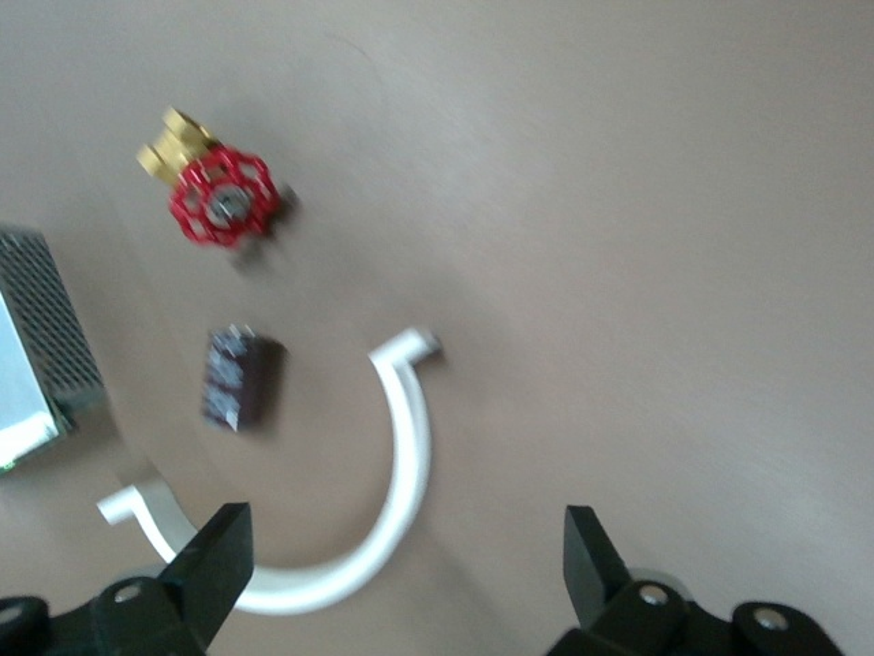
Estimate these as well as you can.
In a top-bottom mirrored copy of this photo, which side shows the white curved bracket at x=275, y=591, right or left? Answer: left
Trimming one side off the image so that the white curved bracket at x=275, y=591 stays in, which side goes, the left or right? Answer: right
